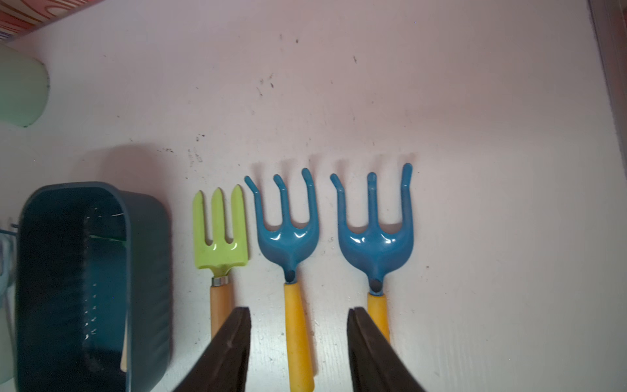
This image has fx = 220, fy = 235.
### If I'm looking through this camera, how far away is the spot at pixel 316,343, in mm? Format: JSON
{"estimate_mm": 238}

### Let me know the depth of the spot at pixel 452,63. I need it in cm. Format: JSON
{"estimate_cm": 22.1}

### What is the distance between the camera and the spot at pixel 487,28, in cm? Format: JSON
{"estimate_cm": 21.6}

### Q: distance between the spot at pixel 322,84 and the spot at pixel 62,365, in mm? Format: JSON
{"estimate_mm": 464}

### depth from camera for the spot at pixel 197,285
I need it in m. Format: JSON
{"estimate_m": 0.271}

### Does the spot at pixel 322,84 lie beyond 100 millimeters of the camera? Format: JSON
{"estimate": true}

